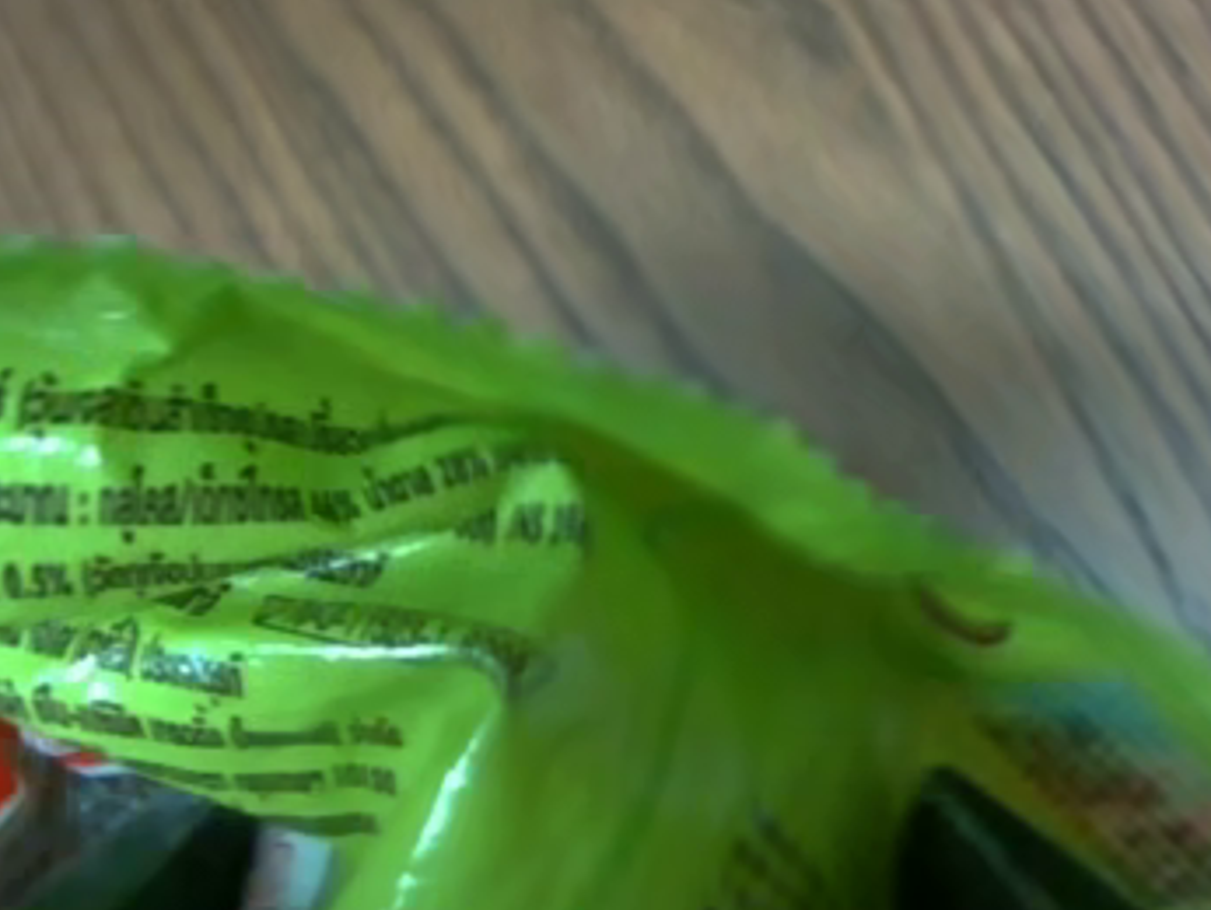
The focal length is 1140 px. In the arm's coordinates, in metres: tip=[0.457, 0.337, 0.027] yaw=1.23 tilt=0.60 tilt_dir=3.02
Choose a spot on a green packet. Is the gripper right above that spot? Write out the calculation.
Green packet: at (456, 596)
Where the gripper would land: (571, 828)
Error right in the image ≈ -0.003 m
Error up in the image ≈ 0.020 m
Image right, in the arm's axes = (cos(yaw), sin(yaw)) = (cos(1.23), sin(1.23)) = (0.334, 0.942)
Image up, in the arm's axes = (-sin(yaw), cos(yaw)) = (-0.942, 0.334)
Move = error right * image right + error up * image up = -0.003 * (0.334, 0.942) + 0.020 * (-0.942, 0.334) = (-0.020, 0.004) m
Target = tip + move = (0.457, 0.337) + (-0.020, 0.004) = (0.437, 0.341) m
Distance to move = sqrt((-0.020)^2 + 0.004^2) = 0.02040 m
Lined up (within 0.02 m)? 0.02040 >= 0.02, so no
